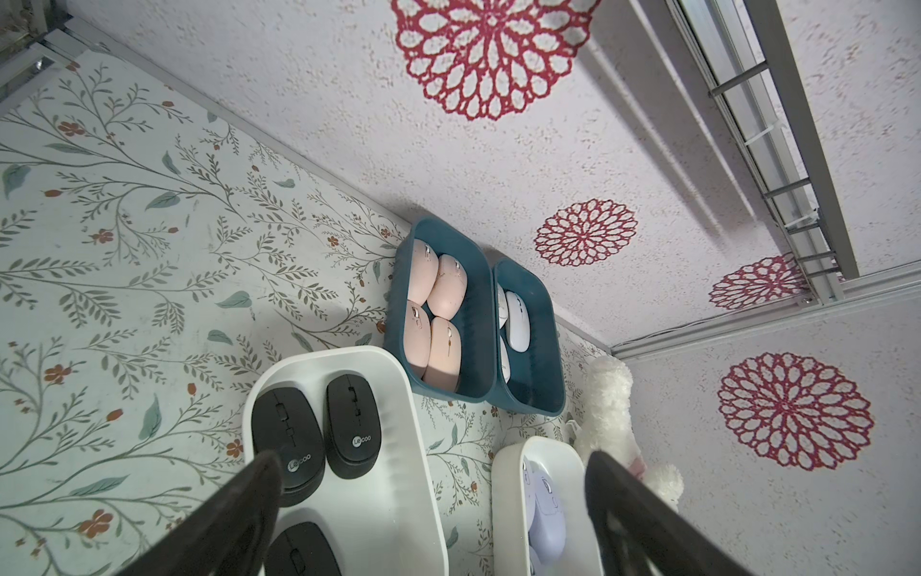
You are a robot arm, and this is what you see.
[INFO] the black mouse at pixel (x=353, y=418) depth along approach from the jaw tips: 18.1 cm
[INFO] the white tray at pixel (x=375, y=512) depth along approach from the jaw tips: 14.1 cm
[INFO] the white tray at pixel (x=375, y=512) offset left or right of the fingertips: 6.6 cm left
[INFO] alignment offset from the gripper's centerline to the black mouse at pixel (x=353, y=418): 8.9 cm left, 18.2 cm down
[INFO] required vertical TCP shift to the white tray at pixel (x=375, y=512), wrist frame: 26.8 cm down
